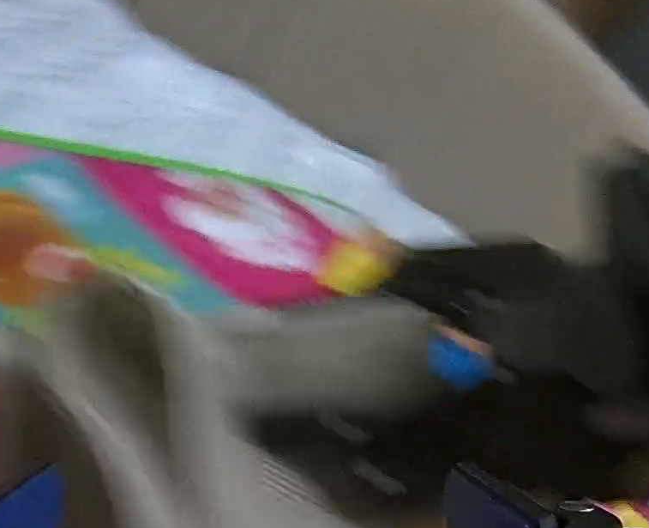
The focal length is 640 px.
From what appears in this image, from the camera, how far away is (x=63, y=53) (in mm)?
508

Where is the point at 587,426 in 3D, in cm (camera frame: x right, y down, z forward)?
(9.3, 5.4, 20.7)

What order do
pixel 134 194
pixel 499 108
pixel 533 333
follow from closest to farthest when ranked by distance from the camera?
pixel 533 333
pixel 134 194
pixel 499 108

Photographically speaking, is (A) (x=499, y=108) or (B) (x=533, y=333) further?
(A) (x=499, y=108)

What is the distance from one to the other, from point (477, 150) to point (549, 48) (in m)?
0.167

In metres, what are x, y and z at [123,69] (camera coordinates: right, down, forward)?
(-0.183, -0.184, 0.562)

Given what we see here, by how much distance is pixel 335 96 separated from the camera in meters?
0.772

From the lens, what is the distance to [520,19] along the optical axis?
0.741 meters

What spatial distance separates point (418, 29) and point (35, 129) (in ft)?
1.660

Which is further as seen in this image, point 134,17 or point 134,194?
point 134,17

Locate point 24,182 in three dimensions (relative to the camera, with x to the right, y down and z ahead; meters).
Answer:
(-0.166, -0.048, 0.331)

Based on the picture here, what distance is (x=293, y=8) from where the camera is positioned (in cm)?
72.3

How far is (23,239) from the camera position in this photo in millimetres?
298

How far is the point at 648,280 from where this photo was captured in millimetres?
190

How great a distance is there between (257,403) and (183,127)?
1.176 feet

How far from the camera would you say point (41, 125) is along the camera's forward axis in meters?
0.399

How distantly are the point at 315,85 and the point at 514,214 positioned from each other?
0.320 metres

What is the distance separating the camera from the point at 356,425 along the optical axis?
8.82 inches

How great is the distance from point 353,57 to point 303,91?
0.074m

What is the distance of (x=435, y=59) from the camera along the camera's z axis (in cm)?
75.9

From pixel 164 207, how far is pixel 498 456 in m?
0.282

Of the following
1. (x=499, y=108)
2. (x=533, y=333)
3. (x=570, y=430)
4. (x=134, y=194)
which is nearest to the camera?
(x=570, y=430)
